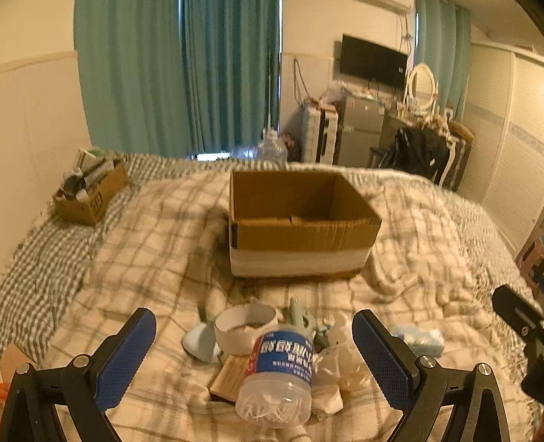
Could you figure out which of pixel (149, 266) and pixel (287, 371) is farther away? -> Probably pixel (149, 266).
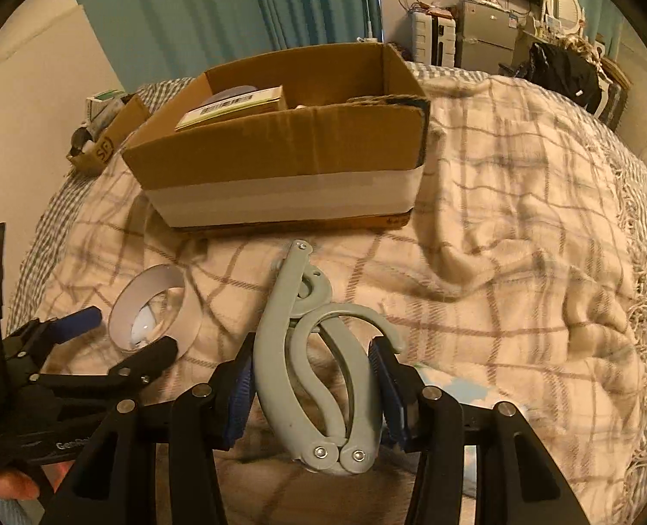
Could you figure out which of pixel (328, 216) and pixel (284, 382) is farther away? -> Probably pixel (328, 216).
